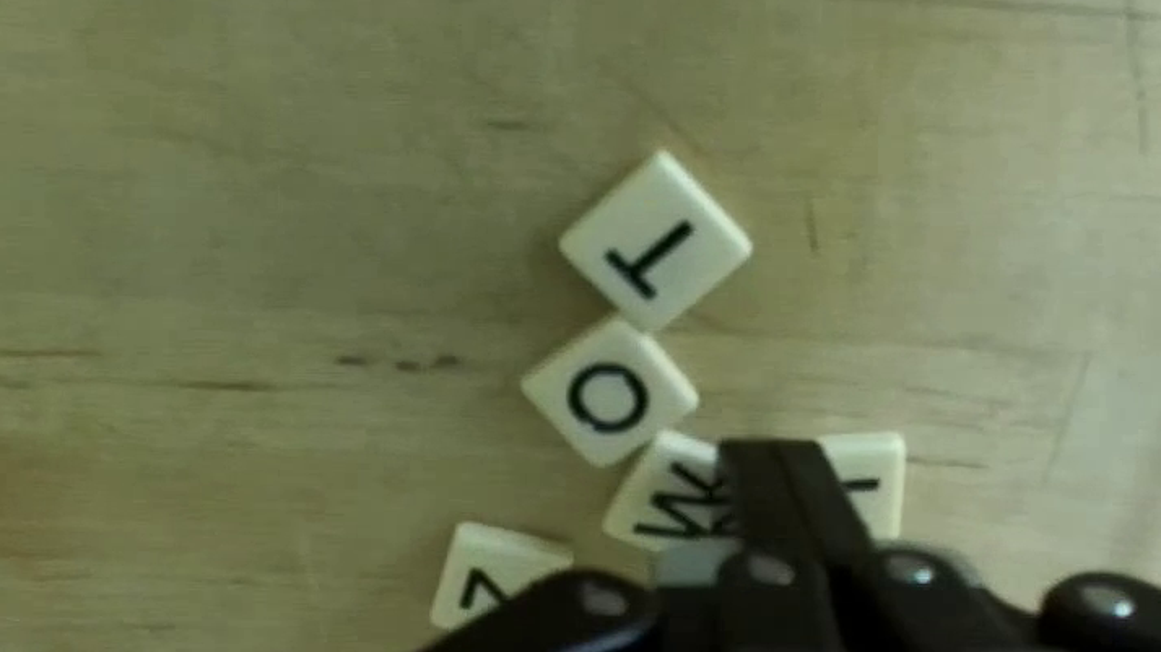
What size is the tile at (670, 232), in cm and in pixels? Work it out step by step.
True size: about 1.9 cm
Opposite edges: (604, 293), (709, 197)
Apparent size = sqrt((709 - 604)^2 + (293 - 197)^2) = 142 px
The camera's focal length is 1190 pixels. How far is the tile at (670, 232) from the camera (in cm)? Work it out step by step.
Depth = focal length * true size / apparent size = 1190 * 1.9 / 142 = 15.9 cm
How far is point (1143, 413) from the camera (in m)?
0.173
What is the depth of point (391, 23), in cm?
14.5
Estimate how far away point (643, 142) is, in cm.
15.3
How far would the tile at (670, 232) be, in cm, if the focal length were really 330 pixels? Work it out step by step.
Depth = focal length * true size / apparent size = 330 * 1.9 / 142 = 4.4 cm
